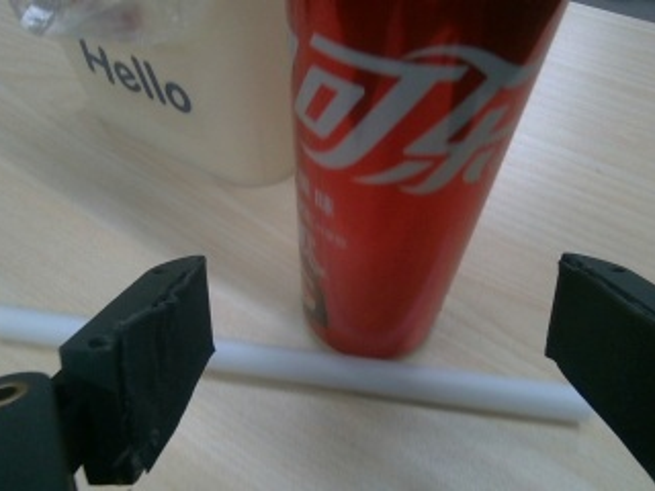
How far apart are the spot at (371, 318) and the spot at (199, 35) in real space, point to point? 12.2 cm
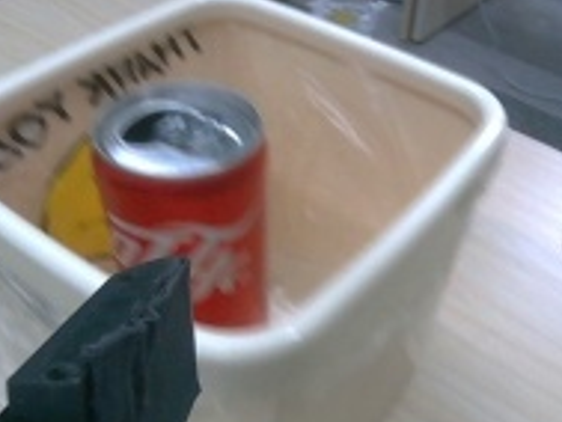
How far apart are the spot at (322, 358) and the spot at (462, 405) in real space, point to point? 16.6 cm
